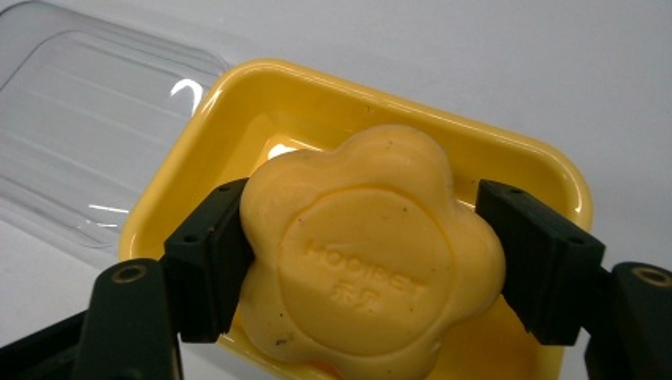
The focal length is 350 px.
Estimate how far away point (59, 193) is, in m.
0.155
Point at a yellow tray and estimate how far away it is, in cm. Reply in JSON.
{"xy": [276, 106], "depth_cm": 13.6}
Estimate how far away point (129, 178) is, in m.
0.154
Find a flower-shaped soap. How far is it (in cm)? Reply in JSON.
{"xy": [376, 268], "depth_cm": 7.2}
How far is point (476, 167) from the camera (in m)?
0.119
